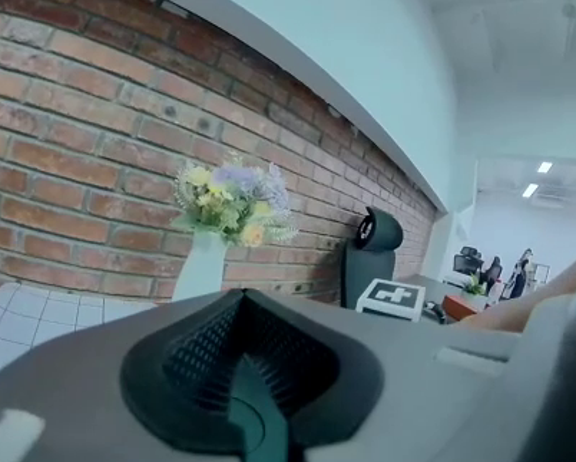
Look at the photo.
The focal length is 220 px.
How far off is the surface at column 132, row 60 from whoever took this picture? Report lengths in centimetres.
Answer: Its depth is about 27.3 centimetres.
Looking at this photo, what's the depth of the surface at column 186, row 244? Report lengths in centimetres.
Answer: Somewhere near 48.2 centimetres.
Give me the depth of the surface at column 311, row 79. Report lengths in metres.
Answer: Its depth is about 0.504 metres.
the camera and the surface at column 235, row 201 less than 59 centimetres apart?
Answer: Yes
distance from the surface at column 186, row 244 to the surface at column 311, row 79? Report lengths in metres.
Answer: About 0.546 metres apart.
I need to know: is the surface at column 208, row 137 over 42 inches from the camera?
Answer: No
